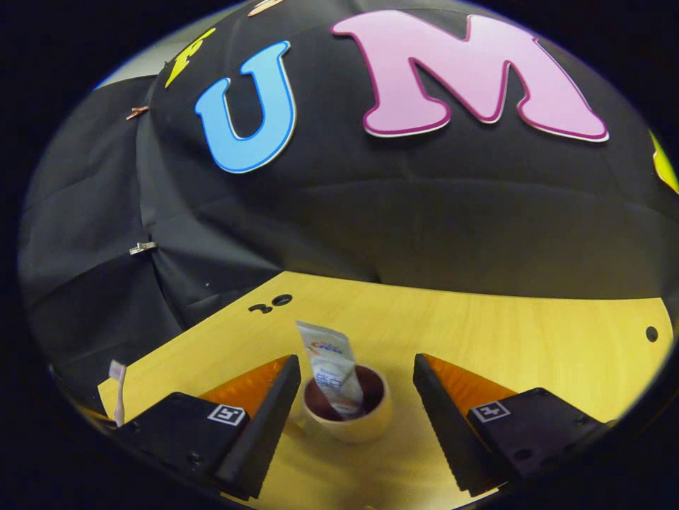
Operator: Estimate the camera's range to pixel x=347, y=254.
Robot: 487 millimetres
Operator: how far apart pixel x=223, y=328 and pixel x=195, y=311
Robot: 439 millimetres
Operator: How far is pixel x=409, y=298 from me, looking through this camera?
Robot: 428 millimetres
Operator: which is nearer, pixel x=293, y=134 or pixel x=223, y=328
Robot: pixel x=293, y=134
